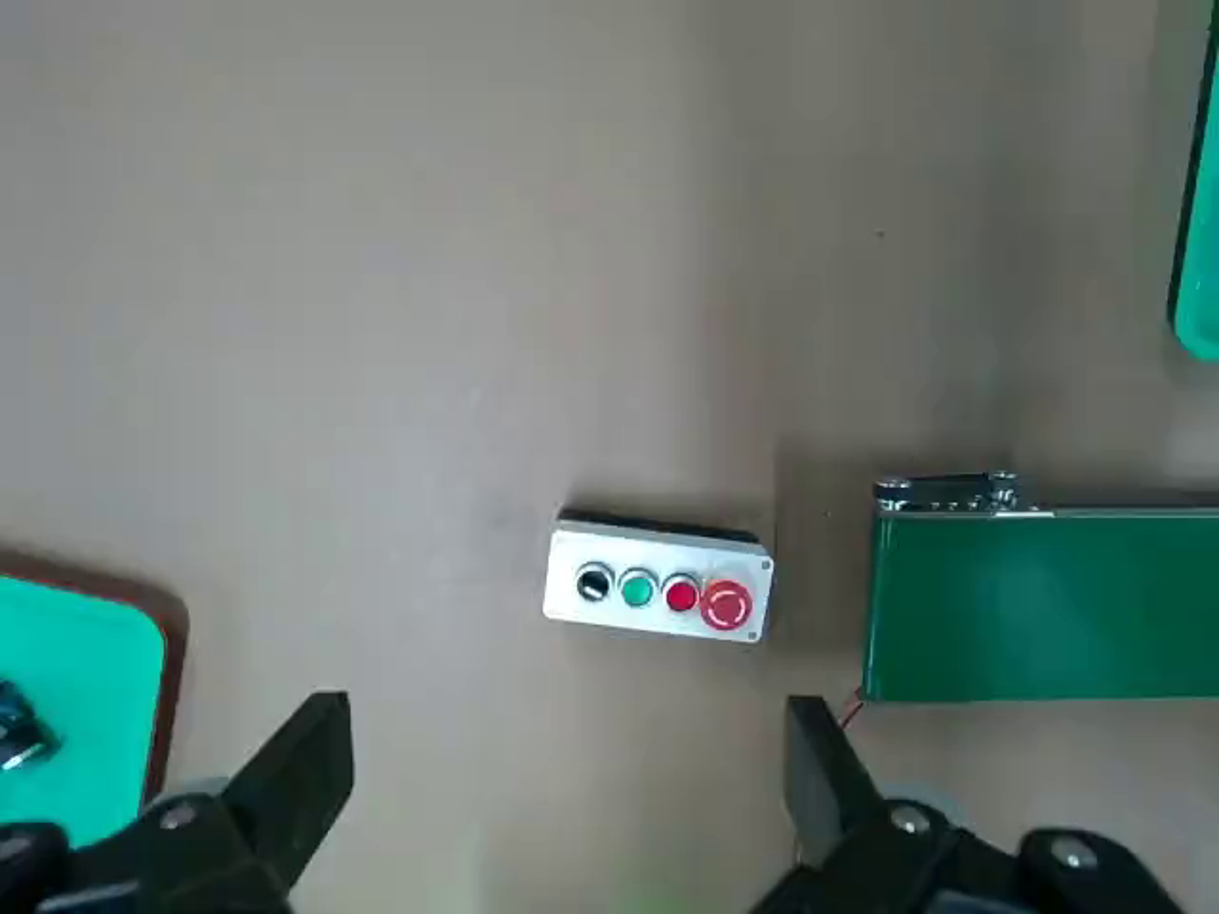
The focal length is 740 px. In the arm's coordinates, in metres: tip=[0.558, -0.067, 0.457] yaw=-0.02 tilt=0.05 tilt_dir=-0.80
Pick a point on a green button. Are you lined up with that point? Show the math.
Green button: pixel (637, 591)
Spot straight below the gripper: (592, 439)
Offset right in the image ≈ 0.033 m
Offset up in the image ≈ -0.105 m
Image right, in the arm's axes = (cos(yaw), sin(yaw)) = (cos(-0.02), sin(-0.02)) = (1.000, -0.020)
Image up, in the arm's axes = (-sin(yaw), cos(yaw)) = (0.020, 1.000)
Move = offset right × image right + offset up × image up = 0.033 × (1.000, -0.020) + (-0.105) × (0.020, 1.000) = (0.031, -0.106) m
Target = tip + move = (0.558, -0.067) + (0.031, -0.106) = (0.589, -0.173) m
Distance to move = √(0.031² + (-0.106)²) = 0.110 m
Lined up (within 0.02 m)? 0.110 ≥ 0.02, so no
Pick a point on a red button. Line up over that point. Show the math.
Red button: pixel (726, 600)
Spot straight below the gripper: (592, 439)
Offset right in the image ≈ 0.098 m
Offset up in the image ≈ -0.111 m
Image right, in the arm's axes = (cos(yaw), sin(yaw)) = (cos(-0.02), sin(-0.02)) = (1.000, -0.020)
Image up, in the arm's axes = (-sin(yaw), cos(yaw)) = (0.020, 1.000)
Move = offset right × image right + offset up × image up = 0.098 × (1.000, -0.020) + (-0.111) × (0.020, 1.000) = (0.096, -0.113) m
Target = tip + move = (0.558, -0.067) + (0.096, -0.113) = (0.654, -0.180) m
Distance to move = √(0.096² + (-0.113)²) = 0.148 m
Lined up already (within 0.02 m)? 0.148 ≥ 0.02, so no
